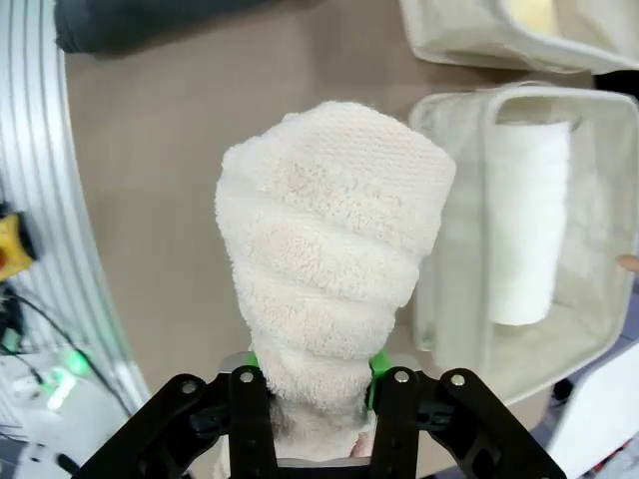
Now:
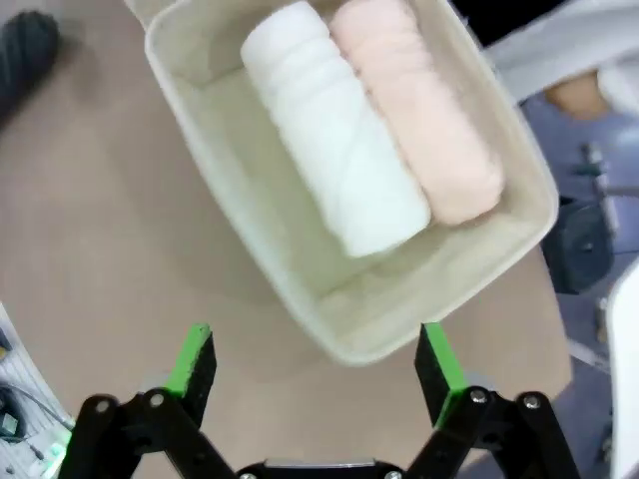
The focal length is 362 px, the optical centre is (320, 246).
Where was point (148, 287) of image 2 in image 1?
hidden
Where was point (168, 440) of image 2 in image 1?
on the gripper
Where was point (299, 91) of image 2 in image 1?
[539, 197]
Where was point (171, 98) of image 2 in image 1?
[493, 183]
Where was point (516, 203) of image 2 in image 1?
[596, 318]
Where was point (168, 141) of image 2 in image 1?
hidden
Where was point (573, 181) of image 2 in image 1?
hidden
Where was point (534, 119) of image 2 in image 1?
hidden
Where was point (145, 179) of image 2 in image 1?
hidden
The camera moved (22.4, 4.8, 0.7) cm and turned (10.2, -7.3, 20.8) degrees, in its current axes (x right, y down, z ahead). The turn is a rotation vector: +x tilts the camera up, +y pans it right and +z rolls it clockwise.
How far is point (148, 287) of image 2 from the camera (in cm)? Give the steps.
In image 1: hidden, so can't triangulate
Depth by eye ≈ 32.9 cm
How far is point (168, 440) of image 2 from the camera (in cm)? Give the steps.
In image 1: it moves with the camera, so can't triangulate
Depth by eye ≈ 7.7 cm
